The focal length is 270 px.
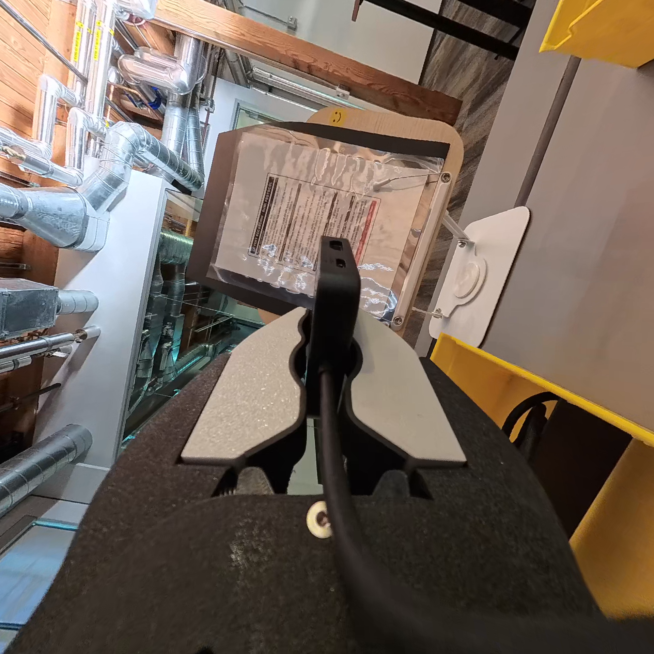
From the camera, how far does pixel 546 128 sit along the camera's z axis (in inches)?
15.55

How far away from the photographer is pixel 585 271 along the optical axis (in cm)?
28.6

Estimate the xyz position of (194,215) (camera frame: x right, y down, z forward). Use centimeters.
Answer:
(-163.4, -137.4, 338.0)

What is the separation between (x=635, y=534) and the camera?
197 mm

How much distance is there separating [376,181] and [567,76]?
0.998 ft

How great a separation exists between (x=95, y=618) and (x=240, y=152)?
501 millimetres

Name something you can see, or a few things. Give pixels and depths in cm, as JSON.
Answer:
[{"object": "sign board", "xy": [329, 212], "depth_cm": 40.4}, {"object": "black HDMI switch", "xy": [334, 276], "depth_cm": 8.2}, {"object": "yellow bin", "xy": [495, 375], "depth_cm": 33.8}]

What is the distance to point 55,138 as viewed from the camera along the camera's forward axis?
232.5 centimetres

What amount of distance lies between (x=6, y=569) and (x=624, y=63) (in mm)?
4012

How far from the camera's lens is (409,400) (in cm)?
7.8

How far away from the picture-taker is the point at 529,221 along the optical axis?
381 millimetres

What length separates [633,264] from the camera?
24.6 cm

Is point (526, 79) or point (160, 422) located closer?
point (160, 422)

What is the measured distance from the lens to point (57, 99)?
2010 mm

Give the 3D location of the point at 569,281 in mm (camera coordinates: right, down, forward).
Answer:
(266, -49, 301)

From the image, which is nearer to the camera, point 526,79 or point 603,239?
point 603,239

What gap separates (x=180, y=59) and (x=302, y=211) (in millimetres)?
3334

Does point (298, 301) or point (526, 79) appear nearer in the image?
point (298, 301)
